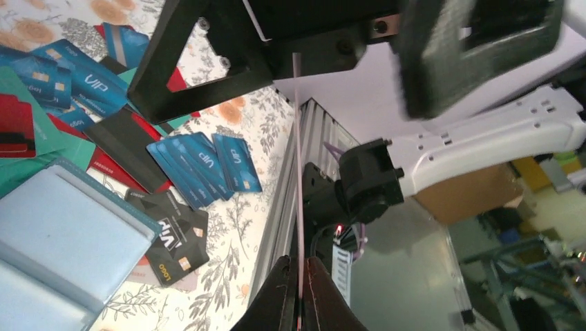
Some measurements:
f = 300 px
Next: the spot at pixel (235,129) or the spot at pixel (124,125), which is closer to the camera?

The spot at pixel (124,125).

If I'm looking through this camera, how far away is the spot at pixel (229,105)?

45.7 cm.

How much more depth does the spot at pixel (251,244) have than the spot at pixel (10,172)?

13.3 cm.

